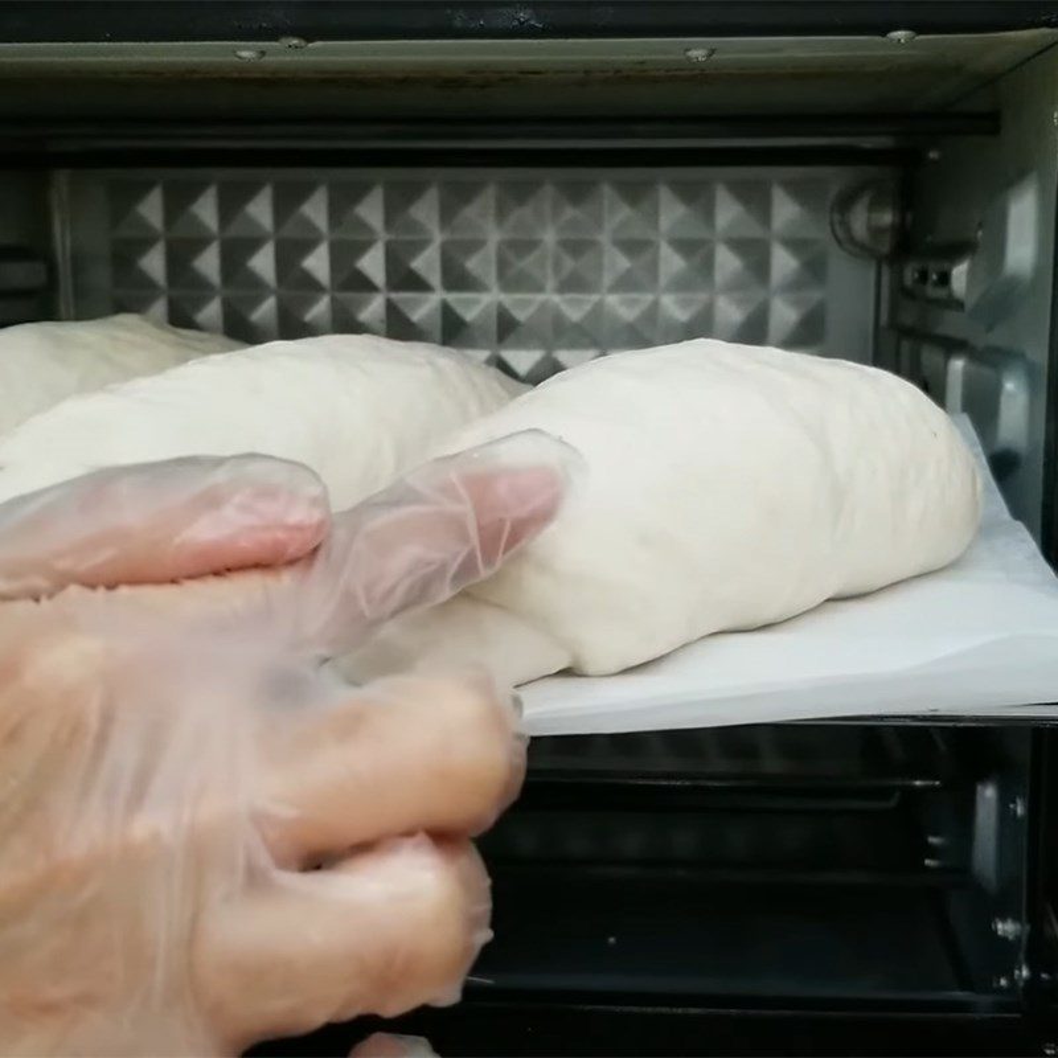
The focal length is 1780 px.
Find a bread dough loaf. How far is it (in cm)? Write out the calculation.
Pixel: (704, 509)
Edges: (349, 663), (952, 425)
Span in pixels = sqrt((952 - 349)**2 + (663 - 425)**2) = 648 px
Real span ~ 15.0 cm
Depth = focal length * real span / span in pixels = 1780 * 15.0 / 648 = 41.2 cm
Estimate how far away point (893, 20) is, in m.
0.423
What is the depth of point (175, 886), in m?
0.345
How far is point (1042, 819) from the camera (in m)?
0.446
